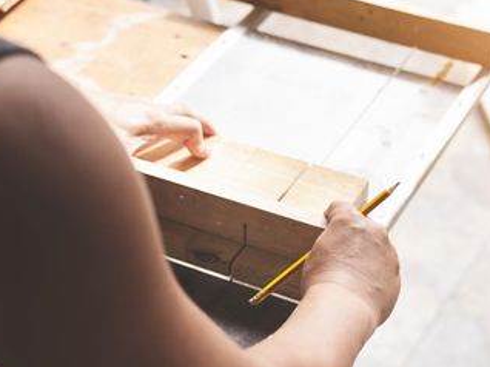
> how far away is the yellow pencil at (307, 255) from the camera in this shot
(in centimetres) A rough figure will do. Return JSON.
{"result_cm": 165}
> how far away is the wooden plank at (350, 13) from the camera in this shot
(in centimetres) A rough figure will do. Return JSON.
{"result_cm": 207}
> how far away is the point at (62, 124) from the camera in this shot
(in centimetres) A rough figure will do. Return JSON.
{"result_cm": 126}
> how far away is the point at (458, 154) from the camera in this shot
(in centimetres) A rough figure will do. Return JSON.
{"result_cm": 310}
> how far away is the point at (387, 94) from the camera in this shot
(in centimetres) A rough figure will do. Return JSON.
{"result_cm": 199}
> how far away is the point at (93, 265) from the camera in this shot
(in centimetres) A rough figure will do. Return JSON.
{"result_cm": 128}
